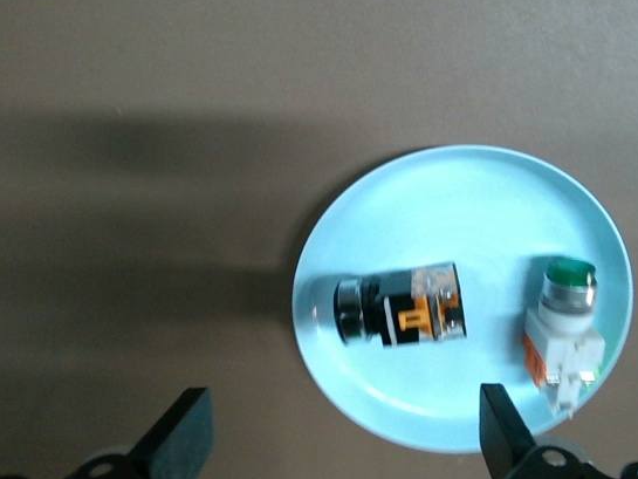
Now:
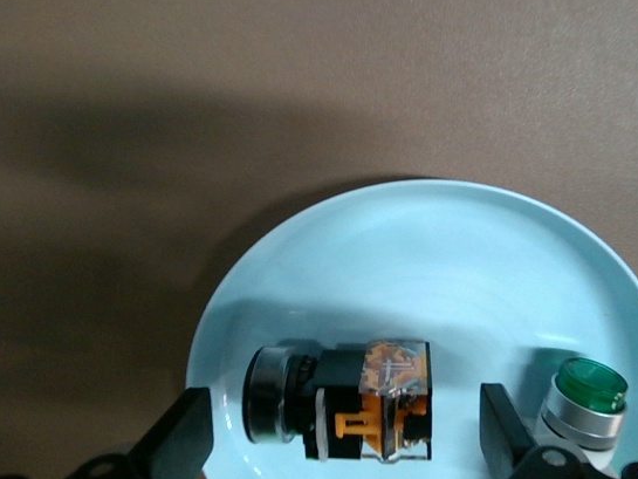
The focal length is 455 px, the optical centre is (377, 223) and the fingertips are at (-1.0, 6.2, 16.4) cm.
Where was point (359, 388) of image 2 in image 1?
[411, 295]
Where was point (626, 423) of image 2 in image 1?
[598, 294]
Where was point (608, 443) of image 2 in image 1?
[586, 309]
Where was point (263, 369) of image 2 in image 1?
[345, 295]
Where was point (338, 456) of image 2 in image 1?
[404, 341]
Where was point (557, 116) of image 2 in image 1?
[521, 89]
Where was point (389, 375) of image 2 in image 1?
[430, 284]
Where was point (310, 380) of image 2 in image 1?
[378, 294]
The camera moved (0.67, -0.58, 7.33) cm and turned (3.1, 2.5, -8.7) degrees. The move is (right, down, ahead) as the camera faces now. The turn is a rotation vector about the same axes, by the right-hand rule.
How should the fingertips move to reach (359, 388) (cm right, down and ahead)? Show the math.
Same point in image 1: (411, 295)
Lens distortion: small
Corrected for the turn = (411, 295) rotated by (-3.1, -2.5, 8.7) degrees = (378, 323)
Parallax in y = 323 - 388 = -65 px
Pixels from centre = 323 - 223 = 100 px
Depth = (focal length × move down - pixels from centre × move ahead) / parallax = (455 × (-0.58) - 100 × 7.33) / (-65) = (-263.9 - 733) / (-65) = -996.9 / (-65) = 15.3 cm
Right of the camera = (x - centre x) × depth / focal length = (359 - 377) × 15.3 / 455 = -0.6 cm
Down from the camera = (y - centre y) × depth / focal length = (388 - 223) × 15.3 / 455 = 5.5 cm
Offset = (right, down, depth) - fingertips = (-0.6, 5.5, 15.3) - (-1.0, 6.2, 16.4) = (0.4, -0.7, -1.1) cm
Between the fingers? yes
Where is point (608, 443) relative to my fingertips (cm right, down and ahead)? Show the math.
Same point in image 1: (586, 309)
Lens distortion: small
Corrected for the turn = (586, 309) rotated by (-3.1, -2.5, 8.7) degrees = (548, 362)
Parallax in y = 362 - 443 = -81 px
Pixels from centre = 362 - 223 = 139 px
Depth = (focal length × move down - pixels from centre × move ahead) / parallax = (455 × (-0.58) - 139 × 7.33) / (-81) = (-263.9 - 1018.87) / (-81) = -1282.77 / (-81) = 15.8 cm
Right of the camera = (x - centre x) × depth / focal length = (608 - 377) × 15.8 / 455 = 8.0 cm
Down from the camera = (y - centre y) × depth / focal length = (443 - 223) × 15.8 / 455 = 7.6 cm
Offset = (right, down, depth) - fingertips = (8.0, 7.6, 15.8) - (-1.0, 6.2, 16.4) = (9.0, 1.4, -0.6) cm
Between the fingers? no
